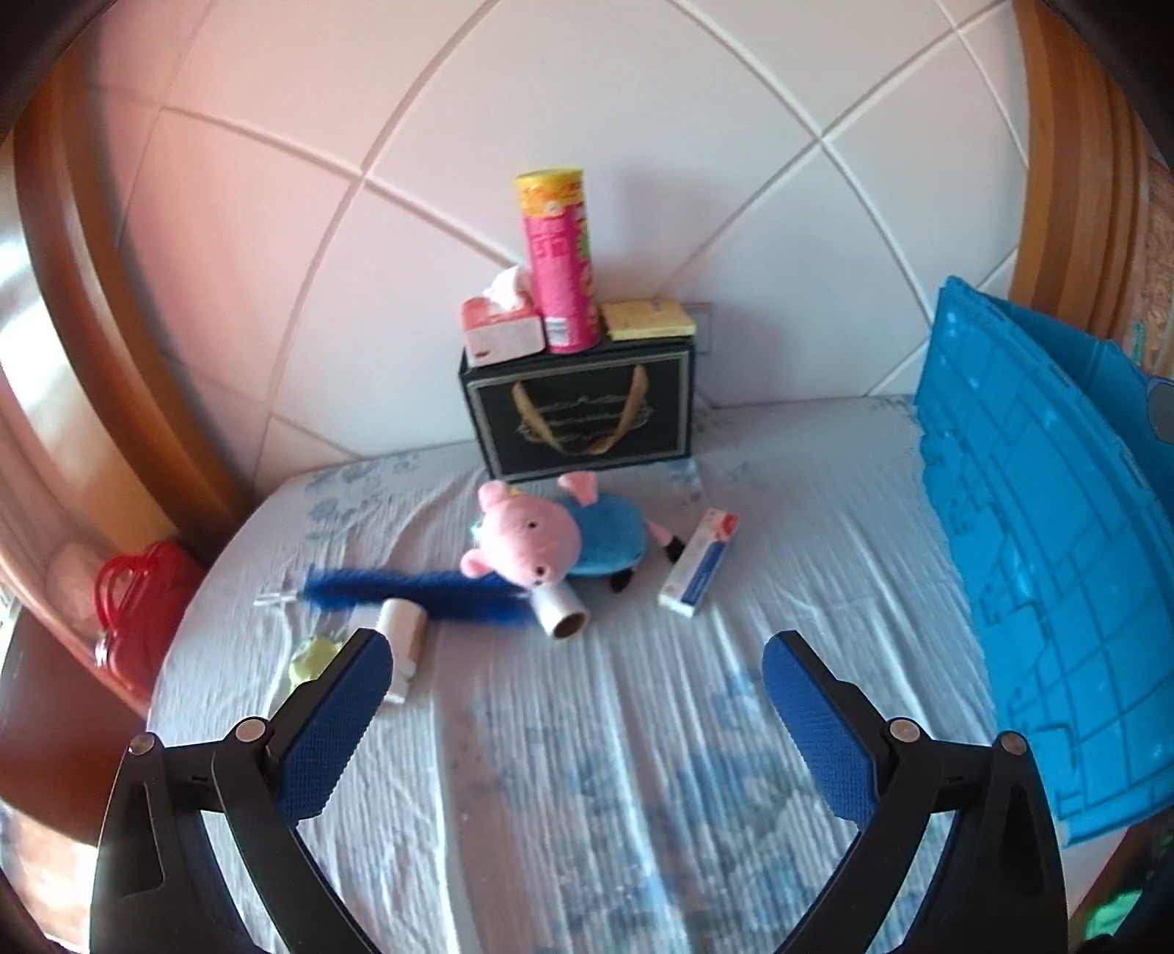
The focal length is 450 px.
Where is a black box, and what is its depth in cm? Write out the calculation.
Position in the image: (609, 405)
Edges: (473, 420), (693, 393)
Size in the image = √((693 − 473)² + (420 − 393)²) = 222 px
Actual size ≈ 27.6 cm
Distance from the camera = focal length × actual size ÷ size in the image = 450 × 27.6 ÷ 222 = 55.9 cm
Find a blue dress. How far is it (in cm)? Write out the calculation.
Position in the image: (613, 528)
Edges: (600, 494), (611, 576)
Size in the image = √((611 − 600)² + (576 − 494)²) = 83 px
Actual size ≈ 8.4 cm
Distance from the camera = focal length × actual size ÷ size in the image = 450 × 8.4 ÷ 83 = 45.5 cm
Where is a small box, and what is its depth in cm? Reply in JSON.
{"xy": [682, 591], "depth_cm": 45.2}
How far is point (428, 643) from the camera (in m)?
0.463
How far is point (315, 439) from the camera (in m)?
0.691
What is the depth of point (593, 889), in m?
0.275
